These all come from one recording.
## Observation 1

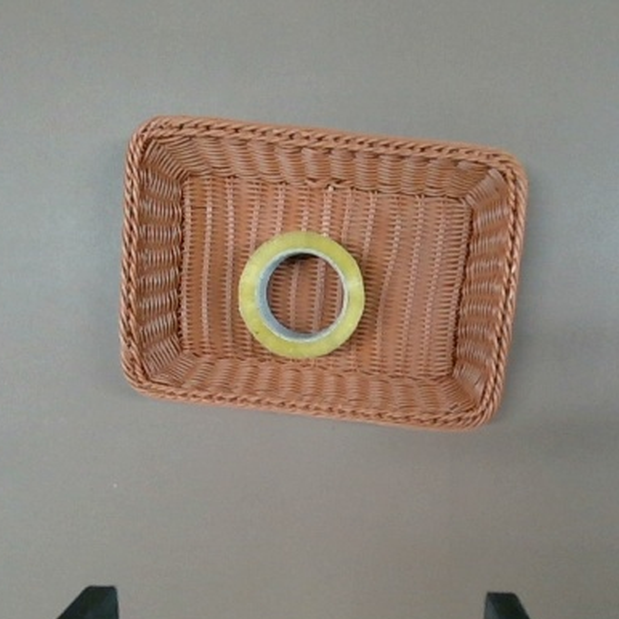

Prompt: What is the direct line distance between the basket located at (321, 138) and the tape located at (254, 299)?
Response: 151 millimeters

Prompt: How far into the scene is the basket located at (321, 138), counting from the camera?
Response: 536 millimeters

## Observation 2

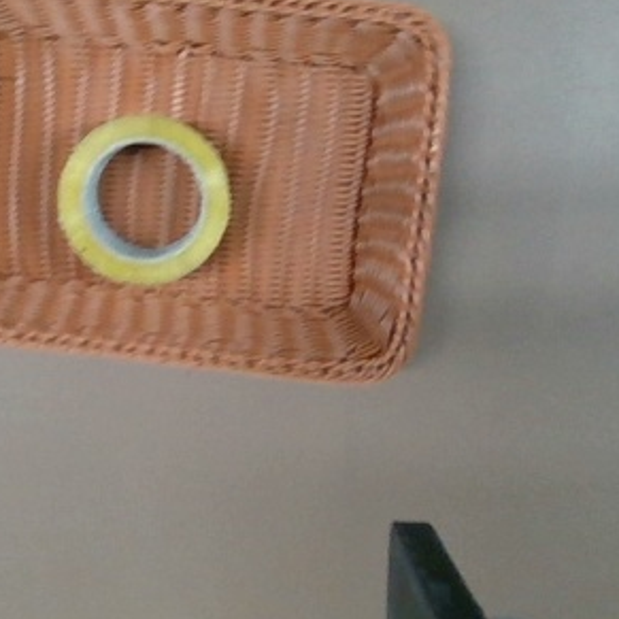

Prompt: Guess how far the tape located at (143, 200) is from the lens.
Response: 599 millimeters

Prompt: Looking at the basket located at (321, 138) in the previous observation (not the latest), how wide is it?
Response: 250 millimeters

